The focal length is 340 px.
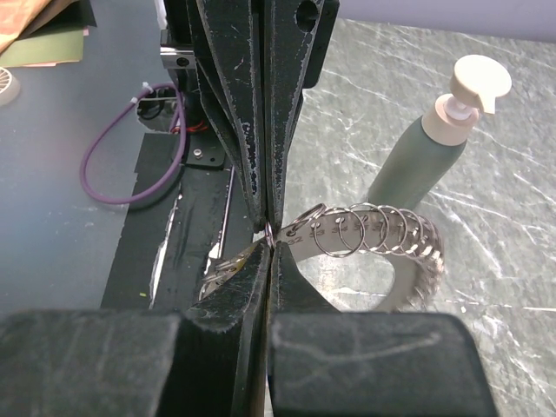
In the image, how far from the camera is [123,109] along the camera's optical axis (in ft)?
1.598

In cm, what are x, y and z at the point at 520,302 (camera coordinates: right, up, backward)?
(28.5, -11.5, -40.6)

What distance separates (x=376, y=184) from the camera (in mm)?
418

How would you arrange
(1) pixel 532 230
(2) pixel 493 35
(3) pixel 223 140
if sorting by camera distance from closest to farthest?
(3) pixel 223 140
(1) pixel 532 230
(2) pixel 493 35

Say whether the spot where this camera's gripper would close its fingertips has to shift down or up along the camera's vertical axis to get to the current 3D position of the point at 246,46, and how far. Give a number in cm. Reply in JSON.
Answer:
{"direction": "up", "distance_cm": 7.3}

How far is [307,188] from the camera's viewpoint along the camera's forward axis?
0.457 metres

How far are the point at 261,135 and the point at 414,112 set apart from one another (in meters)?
0.475

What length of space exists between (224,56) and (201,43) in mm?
28

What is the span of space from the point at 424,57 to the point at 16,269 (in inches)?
26.60

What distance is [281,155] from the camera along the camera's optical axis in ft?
0.424

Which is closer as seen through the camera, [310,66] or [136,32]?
[310,66]

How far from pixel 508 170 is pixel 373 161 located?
20.3 centimetres

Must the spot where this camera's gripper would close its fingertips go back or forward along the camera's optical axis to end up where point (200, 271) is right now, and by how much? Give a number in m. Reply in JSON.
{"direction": "forward", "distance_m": 0.245}

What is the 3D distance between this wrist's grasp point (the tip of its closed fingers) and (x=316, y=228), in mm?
25

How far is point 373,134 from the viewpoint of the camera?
507mm

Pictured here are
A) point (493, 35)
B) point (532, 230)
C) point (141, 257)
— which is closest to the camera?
point (141, 257)

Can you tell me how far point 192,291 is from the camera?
38.3 centimetres

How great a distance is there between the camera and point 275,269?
4.26 inches

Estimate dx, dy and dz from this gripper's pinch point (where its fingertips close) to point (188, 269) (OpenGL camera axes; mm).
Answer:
(-106, -54, -244)

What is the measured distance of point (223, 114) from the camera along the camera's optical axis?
0.520 feet

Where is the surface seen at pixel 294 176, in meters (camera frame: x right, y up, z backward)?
(0.013, 0.041, -0.464)

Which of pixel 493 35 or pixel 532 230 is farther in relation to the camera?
pixel 493 35

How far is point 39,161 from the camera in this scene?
0.444 metres

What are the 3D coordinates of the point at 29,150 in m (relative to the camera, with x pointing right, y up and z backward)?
(-0.339, 0.075, -0.450)

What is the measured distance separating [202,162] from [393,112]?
0.303 m

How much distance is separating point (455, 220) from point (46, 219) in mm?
517

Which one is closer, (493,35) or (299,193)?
(299,193)
